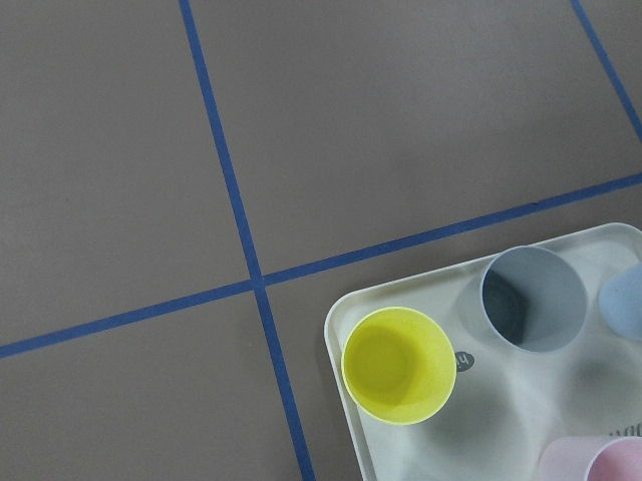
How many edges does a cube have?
Twelve edges
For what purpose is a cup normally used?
Holding drinks
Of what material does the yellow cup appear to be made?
Plastic
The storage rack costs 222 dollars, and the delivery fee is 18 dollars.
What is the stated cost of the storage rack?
The storage rack costs 222 dollars.
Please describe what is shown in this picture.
The picture shows a light-coloured tray holding several cups, including yellow, grey and pink ones, on a dark surface marked with blue lines.
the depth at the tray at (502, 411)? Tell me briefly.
Close to 0.382 m.
